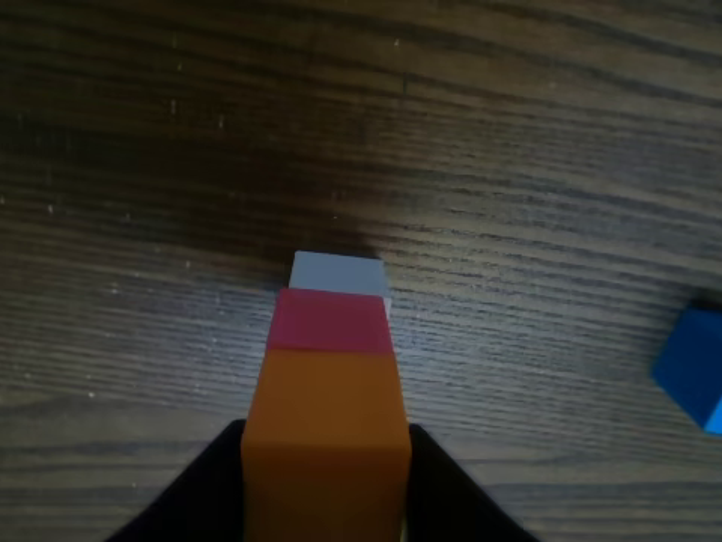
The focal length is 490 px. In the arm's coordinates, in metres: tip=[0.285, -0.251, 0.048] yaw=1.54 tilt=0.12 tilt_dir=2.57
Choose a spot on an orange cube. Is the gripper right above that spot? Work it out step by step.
Orange cube: pixel (327, 405)
Where the gripper would land: (321, 452)
Gap right in the image ~ 0.001 m
Gap up in the image ~ 0.017 m
Image right, in the arm's axes = (cos(yaw), sin(yaw)) = (cos(1.54), sin(1.54)) = (0.031, 1.000)
Image up, in the arm's axes = (-sin(yaw), cos(yaw)) = (-1.000, 0.031)
Move = gap right * image right + gap up * image up = 0.001 * (0.031, 1.000) + 0.017 * (-1.000, 0.031) = (-0.017, 0.002) m
New position = tip + move = (0.285, -0.251) + (-0.017, 0.002) = (0.268, -0.249) m
Length of the move = sqrt((-0.017)**2 + 0.002**2) = 0.017 m
Lined up (within 0.02 m)? 0.017 < 0.02, so yes
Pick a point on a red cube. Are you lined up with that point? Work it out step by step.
Red cube: pixel (331, 322)
Where the gripper would land: (321, 452)
Gap right in the image ~ 0.002 m
Gap up in the image ~ 0.019 m
Image right, in the arm's axes = (cos(yaw), sin(yaw)) = (cos(1.54), sin(1.54)) = (0.031, 1.000)
Image up, in the arm's axes = (-sin(yaw), cos(yaw)) = (-1.000, 0.031)
Move = gap right * image right + gap up * image up = 0.002 * (0.031, 1.000) + 0.019 * (-1.000, 0.031) = (-0.019, 0.003) m
New position = tip + move = (0.285, -0.251) + (-0.019, 0.003) = (0.266, -0.248) m
Length of the move = sqrt((-0.019)**2 + 0.003**2) = 0.019 m
Lined up (within 0.02 m)? 0.019 < 0.02, so yes
